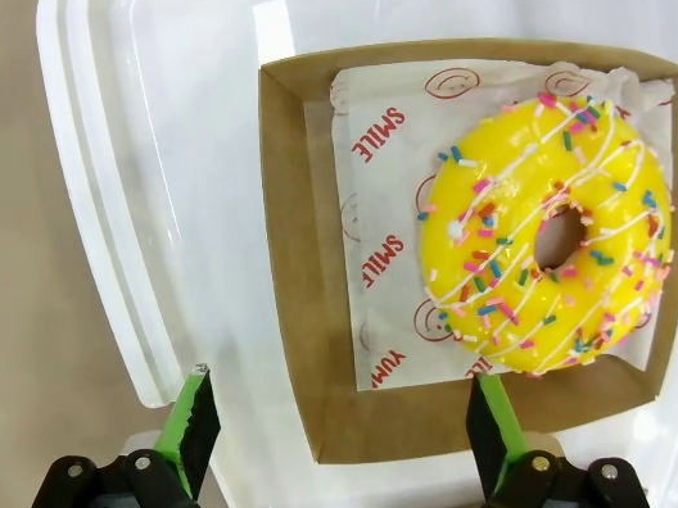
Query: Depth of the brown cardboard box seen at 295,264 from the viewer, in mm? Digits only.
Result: 145
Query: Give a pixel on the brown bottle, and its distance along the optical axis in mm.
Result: brown bottle not visible
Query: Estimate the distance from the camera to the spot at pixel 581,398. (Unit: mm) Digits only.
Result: 162
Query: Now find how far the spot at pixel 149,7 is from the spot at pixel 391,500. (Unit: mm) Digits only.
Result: 228
